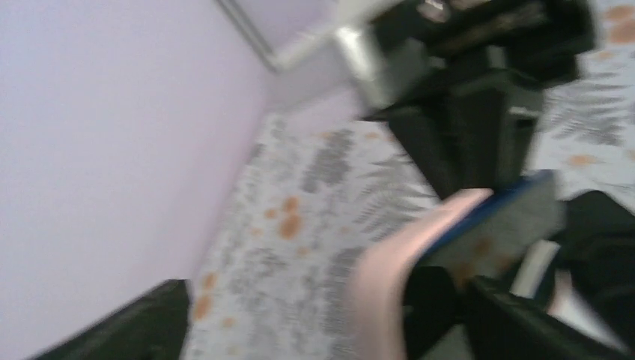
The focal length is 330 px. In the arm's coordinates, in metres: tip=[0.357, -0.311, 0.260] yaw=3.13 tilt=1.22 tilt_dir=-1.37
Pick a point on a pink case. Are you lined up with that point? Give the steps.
Pink case: pixel (382, 285)
Where the gripper would land if it went straight down: below the picture
Offset right in the picture: about 0.022 m
Offset up in the picture: about -0.005 m, after correcting for the viewing angle (in raw pixels, the point is above the landing spot)
Picture right, in the arm's axes = (cos(yaw), sin(yaw)) = (cos(3.13), sin(3.13)) = (-1.000, 0.012)
Picture up, in the arm's axes = (-sin(yaw), cos(yaw)) = (-0.012, -1.000)
Move = offset right * picture right + offset up * picture up = 0.022 * (-1.000, 0.012) + (-0.005) * (-0.012, -1.000) = (-0.022, 0.005) m
Goal = tip + move = (0.357, -0.311) + (-0.022, 0.005) = (0.335, -0.306) m
Distance to move = sqrt((-0.022)^2 + 0.005^2) = 0.023 m
Lined up (within 0.02 m)? 0.023 >= 0.02, so no
